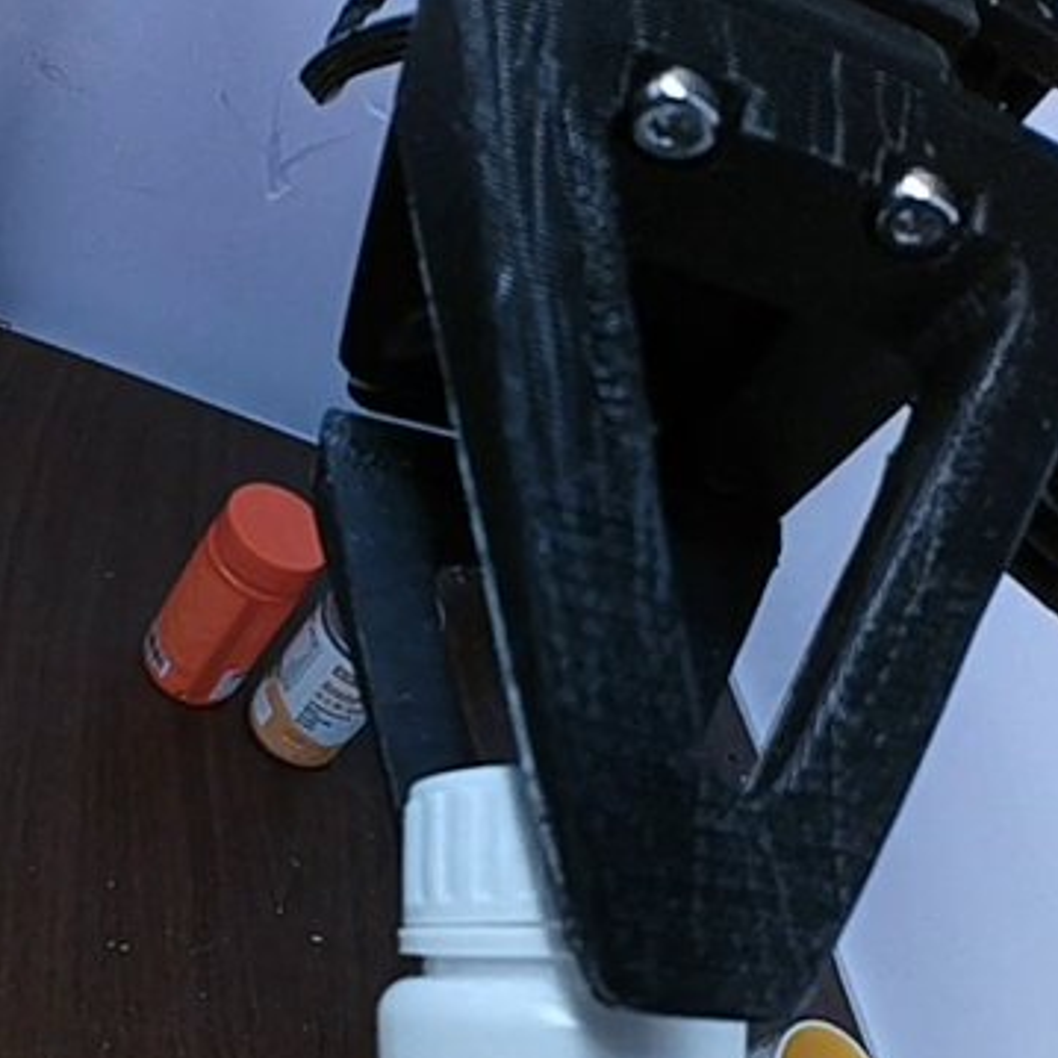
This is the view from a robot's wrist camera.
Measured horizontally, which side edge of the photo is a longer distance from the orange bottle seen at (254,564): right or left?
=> Right.
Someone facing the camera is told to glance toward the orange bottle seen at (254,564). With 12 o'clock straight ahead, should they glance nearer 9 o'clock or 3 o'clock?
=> 3 o'clock.
